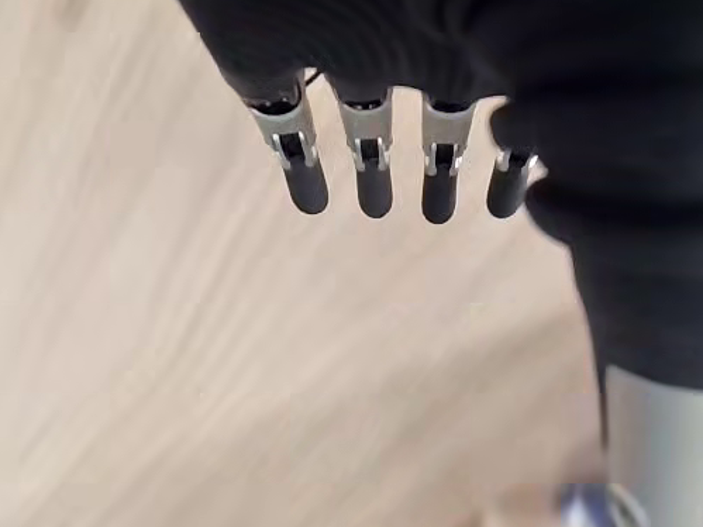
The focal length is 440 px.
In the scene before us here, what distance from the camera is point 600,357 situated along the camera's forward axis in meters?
0.068

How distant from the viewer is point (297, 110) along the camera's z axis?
127 mm

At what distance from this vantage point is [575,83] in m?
0.052

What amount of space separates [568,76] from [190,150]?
272 mm

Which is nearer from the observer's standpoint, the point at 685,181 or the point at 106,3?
the point at 685,181

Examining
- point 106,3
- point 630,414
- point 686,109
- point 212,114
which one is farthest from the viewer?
point 212,114

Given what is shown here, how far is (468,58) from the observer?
0.072 m

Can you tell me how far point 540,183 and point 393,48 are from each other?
0.106 feet

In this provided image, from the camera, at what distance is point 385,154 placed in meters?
0.167

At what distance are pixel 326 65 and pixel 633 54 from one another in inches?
2.06

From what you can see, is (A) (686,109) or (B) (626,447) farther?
(B) (626,447)

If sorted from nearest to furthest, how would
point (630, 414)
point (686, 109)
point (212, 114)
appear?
point (686, 109)
point (630, 414)
point (212, 114)

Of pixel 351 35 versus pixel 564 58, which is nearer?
pixel 564 58

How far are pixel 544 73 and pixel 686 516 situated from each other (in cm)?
7.1

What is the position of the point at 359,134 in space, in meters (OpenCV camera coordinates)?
(0.003, -0.043, 0.154)

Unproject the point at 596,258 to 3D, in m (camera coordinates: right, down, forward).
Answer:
(0.034, -0.001, 0.059)

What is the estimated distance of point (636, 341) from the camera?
60 mm

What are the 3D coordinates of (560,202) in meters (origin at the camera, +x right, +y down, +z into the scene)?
(0.030, -0.009, 0.062)

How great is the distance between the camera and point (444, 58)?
0.246 ft

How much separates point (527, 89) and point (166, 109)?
0.249 m

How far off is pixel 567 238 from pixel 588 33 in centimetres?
2.7

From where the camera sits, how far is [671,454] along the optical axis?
0.204 ft

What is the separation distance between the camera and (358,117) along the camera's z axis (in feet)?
0.481
